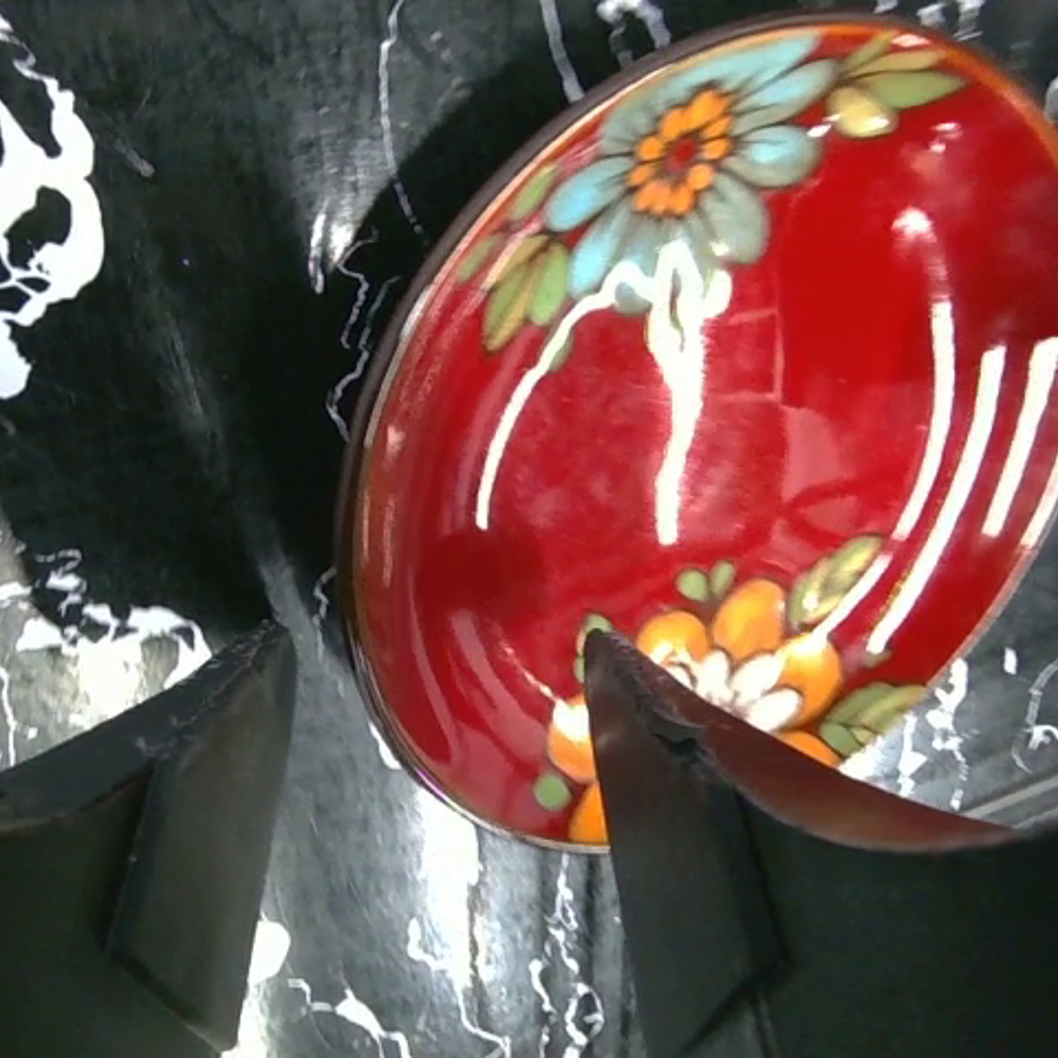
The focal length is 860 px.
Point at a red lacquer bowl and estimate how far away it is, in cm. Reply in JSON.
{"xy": [732, 391], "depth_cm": 15.9}
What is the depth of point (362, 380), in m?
0.141
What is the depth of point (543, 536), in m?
0.158
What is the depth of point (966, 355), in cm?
16.9
